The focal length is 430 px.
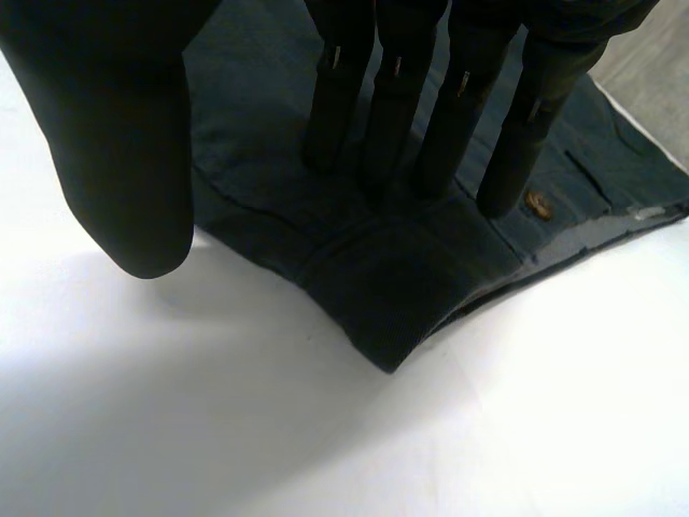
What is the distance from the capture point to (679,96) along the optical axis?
52.9cm

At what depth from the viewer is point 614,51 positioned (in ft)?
1.92

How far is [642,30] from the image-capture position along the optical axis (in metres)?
0.56

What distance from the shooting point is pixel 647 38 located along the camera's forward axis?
21.76 inches

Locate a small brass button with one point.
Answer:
(538, 206)

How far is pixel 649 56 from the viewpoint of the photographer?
55.2 cm

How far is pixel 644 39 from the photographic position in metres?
0.56

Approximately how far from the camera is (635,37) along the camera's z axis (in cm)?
56.3

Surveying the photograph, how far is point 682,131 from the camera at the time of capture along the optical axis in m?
0.53
